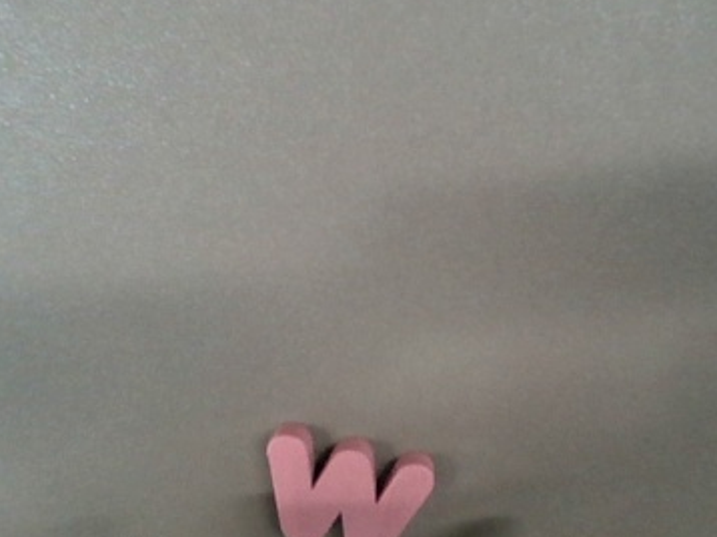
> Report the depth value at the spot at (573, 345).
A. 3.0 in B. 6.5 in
B
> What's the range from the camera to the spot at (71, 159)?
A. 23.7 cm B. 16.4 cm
B
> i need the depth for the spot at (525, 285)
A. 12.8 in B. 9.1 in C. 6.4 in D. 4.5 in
C
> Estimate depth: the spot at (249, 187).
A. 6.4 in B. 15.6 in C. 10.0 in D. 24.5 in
A
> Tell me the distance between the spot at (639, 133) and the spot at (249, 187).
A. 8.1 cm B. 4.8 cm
A
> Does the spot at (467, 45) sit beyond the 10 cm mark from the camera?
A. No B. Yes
B
